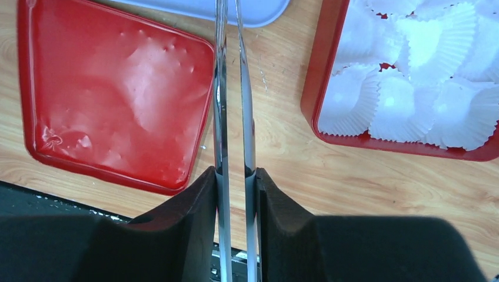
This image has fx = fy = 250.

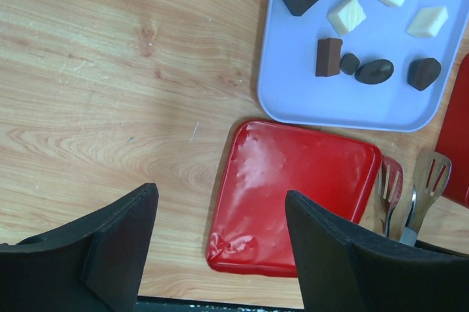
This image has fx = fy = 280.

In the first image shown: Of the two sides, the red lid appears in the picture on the left.
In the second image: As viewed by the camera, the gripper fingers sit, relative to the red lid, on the left.
